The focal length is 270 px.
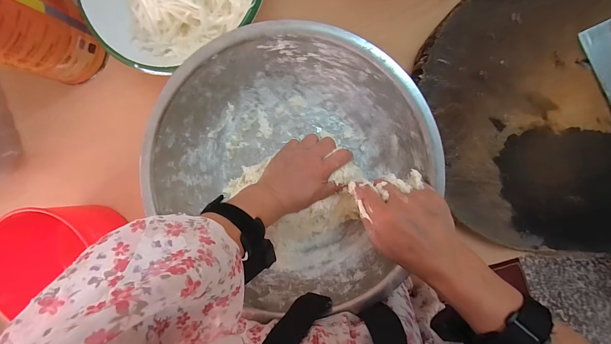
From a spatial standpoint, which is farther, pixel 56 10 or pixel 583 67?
pixel 56 10

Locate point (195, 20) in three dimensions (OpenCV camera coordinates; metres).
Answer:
(-0.135, -0.186, 0.336)

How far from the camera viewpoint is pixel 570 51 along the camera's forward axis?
318mm

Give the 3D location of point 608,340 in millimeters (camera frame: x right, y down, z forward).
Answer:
(1163, 647, 1049)

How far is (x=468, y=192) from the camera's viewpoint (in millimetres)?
351

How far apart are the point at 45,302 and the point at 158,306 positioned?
0.243 feet

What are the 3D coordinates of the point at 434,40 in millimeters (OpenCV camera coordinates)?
(159, -162, 337)

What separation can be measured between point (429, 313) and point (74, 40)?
0.592 m

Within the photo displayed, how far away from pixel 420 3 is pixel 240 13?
0.239m

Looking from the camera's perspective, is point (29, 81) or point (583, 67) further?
point (29, 81)

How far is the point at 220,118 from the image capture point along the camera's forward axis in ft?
1.301

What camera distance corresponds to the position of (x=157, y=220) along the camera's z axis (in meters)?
0.205

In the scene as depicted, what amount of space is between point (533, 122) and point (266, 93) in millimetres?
344

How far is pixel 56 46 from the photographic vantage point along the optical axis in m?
0.362

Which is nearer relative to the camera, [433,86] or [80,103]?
[433,86]

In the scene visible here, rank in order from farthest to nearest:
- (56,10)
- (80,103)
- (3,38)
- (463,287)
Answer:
(80,103)
(56,10)
(3,38)
(463,287)

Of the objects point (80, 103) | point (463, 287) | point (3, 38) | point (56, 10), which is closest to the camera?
point (463, 287)

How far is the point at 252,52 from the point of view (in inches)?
12.90

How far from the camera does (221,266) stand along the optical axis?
0.652 ft

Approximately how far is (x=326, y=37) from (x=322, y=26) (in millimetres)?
11

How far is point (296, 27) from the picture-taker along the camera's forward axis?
0.291 meters

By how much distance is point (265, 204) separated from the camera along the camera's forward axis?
0.315 m

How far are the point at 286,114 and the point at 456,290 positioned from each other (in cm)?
30.0
